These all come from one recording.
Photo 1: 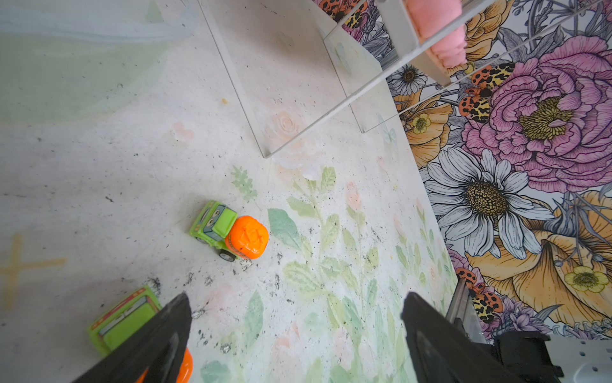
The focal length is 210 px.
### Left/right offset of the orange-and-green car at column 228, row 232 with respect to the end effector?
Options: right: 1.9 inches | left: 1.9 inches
left: 1.9 inches

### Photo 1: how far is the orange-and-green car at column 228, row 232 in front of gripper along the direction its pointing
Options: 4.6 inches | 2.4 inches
2.4 inches

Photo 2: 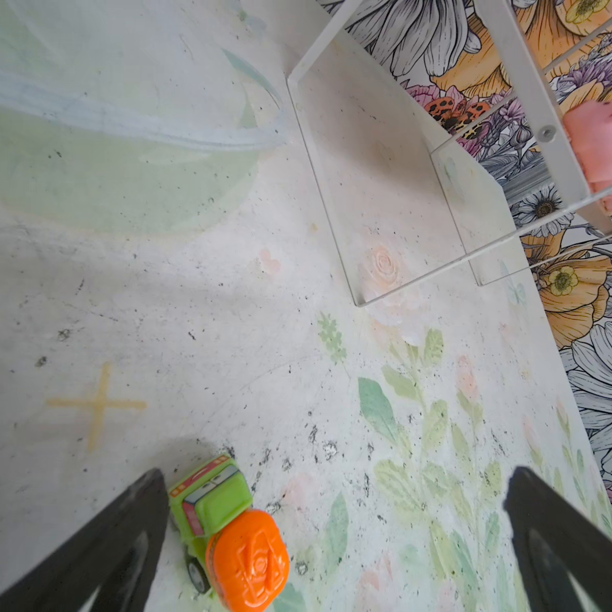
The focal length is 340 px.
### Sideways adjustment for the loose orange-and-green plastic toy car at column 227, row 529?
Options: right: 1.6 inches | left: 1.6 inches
left: 1.6 inches

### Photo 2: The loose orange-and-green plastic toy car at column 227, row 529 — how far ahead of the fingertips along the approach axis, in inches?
0.6 inches

